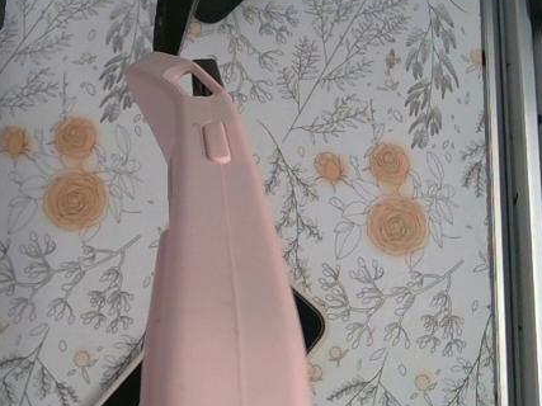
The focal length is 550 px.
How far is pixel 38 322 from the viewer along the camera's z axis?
31.3 centimetres

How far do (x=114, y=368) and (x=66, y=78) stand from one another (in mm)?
187

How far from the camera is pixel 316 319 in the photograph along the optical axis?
0.333m

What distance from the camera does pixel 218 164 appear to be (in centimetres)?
8.4

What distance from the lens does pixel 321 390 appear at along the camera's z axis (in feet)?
1.083

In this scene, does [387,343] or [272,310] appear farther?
[387,343]

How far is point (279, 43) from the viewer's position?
0.376 meters

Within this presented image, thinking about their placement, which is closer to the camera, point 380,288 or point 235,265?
point 235,265

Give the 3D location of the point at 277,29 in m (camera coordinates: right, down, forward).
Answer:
(0.003, -0.118, 0.378)

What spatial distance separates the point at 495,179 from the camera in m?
0.377

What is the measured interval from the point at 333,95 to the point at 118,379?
224 mm

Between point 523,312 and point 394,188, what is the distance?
0.110m

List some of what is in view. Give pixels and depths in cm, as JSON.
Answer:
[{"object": "pink phone case", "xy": [218, 307], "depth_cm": 6.3}]

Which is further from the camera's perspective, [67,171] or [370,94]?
[370,94]

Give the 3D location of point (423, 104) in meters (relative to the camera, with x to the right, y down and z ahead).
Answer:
(0.101, -0.066, 0.381)

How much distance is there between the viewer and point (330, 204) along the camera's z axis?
35.6 centimetres

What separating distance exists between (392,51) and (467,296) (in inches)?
6.67

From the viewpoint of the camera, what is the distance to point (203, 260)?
0.216 feet
